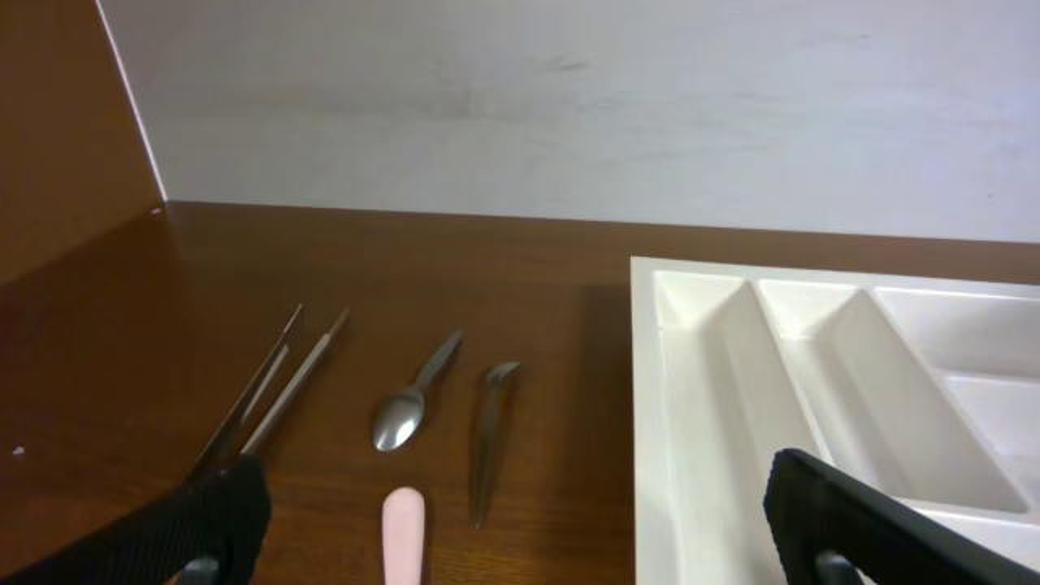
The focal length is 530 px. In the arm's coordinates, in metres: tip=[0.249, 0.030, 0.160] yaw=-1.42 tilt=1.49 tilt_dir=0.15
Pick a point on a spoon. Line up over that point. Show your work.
Spoon: pixel (398, 416)
Going straight down, the gripper lands: below the image
Gap right in the image ≈ -0.076 m
Gap up in the image ≈ 0.184 m
Image right, in the arm's axes = (cos(yaw), sin(yaw)) = (cos(-1.42), sin(-1.42)) = (0.150, -0.989)
Image up, in the arm's axes = (-sin(yaw), cos(yaw)) = (0.989, 0.150)
Move = gap right * image right + gap up * image up = -0.076 * (0.150, -0.989) + 0.184 * (0.989, 0.150) = (0.171, 0.103) m
Target = tip + move = (0.249, 0.030) + (0.171, 0.103) = (0.420, 0.133) m
Distance to move = sqrt(0.171^2 + 0.103^2) = 0.200 m
Lined up to begin with (within 0.02 m)? 0.200 >= 0.02, so no
